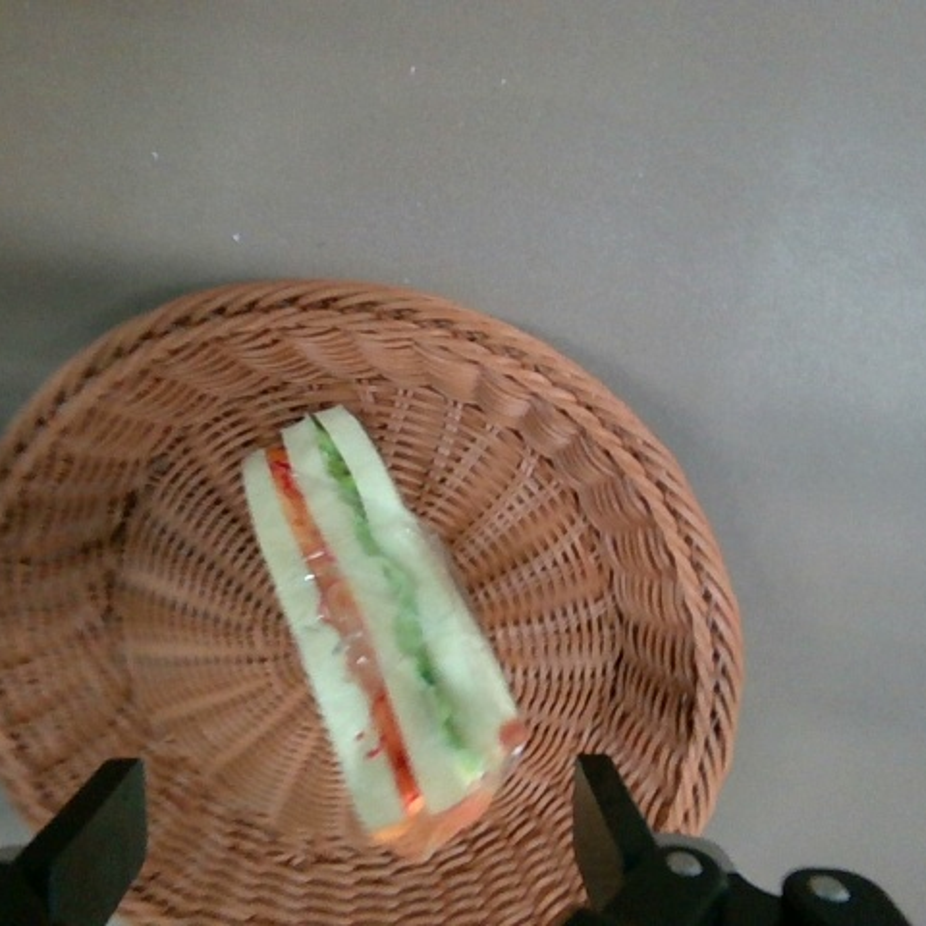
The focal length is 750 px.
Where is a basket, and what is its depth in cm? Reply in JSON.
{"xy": [58, 523], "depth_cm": 29.1}
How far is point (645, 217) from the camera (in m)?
0.277
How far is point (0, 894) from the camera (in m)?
0.100
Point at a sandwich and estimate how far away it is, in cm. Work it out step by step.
Pixel: (375, 626)
Endpoints: (301, 659), (463, 602)
Apparent size = sqrt((463 - 301)^2 + (659 - 602)^2) = 172 px
Real size ≈ 5.1 cm
Depth = focal length * real size / apparent size = 750 * 5.1 / 172 = 22.2 cm
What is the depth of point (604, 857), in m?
0.122
